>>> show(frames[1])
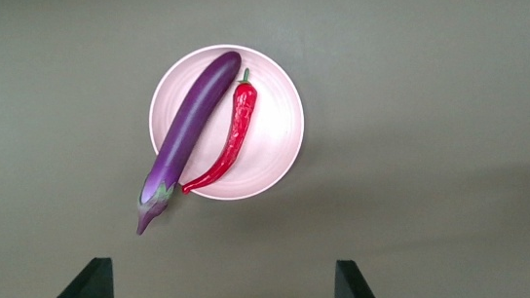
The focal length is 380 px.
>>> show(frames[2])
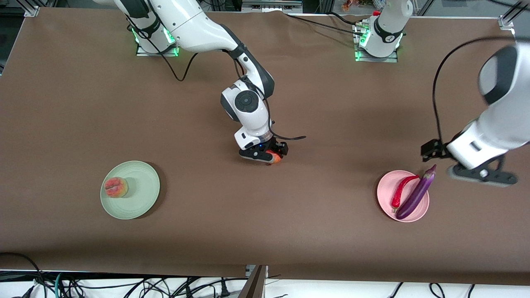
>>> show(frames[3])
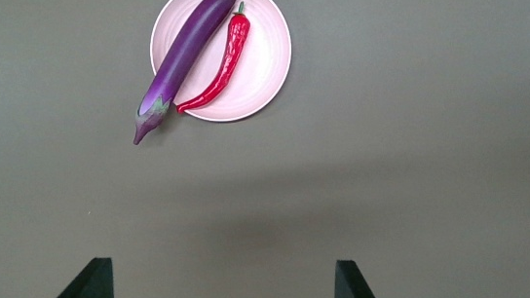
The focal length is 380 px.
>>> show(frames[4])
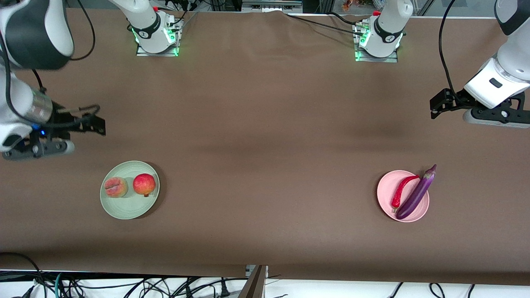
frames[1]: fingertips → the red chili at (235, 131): 0.31 meters
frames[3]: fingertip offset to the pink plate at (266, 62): 0.03 meters right, 0.12 meters up, 0.39 meters forward
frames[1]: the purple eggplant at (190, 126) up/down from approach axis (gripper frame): 0.04 meters up
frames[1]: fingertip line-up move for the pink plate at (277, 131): 0.05 meters right, 0.02 meters up
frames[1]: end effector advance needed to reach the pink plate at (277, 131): 0.33 meters
